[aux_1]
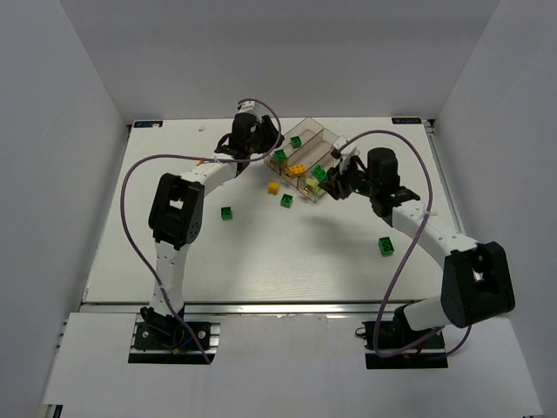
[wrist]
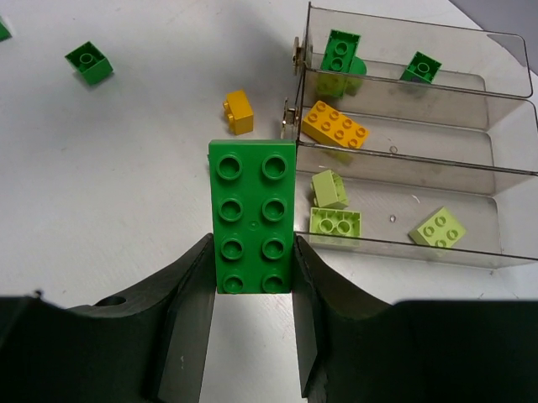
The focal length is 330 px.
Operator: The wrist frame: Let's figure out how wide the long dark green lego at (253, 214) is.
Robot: Best guess: 1.2 inches.
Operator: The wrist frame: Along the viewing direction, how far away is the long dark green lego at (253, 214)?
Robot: I'd estimate 5.0 inches.
